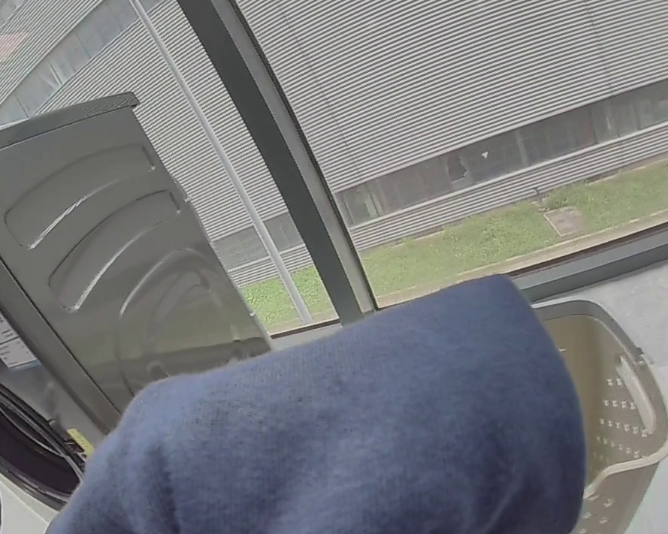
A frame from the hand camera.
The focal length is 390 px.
What is the depth value of point 143,226?
49.8 cm or so.

What is the depth value of point 86,73?
84.8 cm or so.

What is the depth value of point 136,85?
86.4 cm or so.

What is the depth value of point 360,137?
95.2 cm or so.

What is the depth value of point 397,175?
99.3 cm or so.

What is the depth value of point 52,290?
33.1 cm or so.

Would point 261,18 be more than 140 cm from the camera in this shot? Answer yes or no.
no

Please estimate how far point 360,137 lies from point 52,290.
Approximately 79.2 cm.

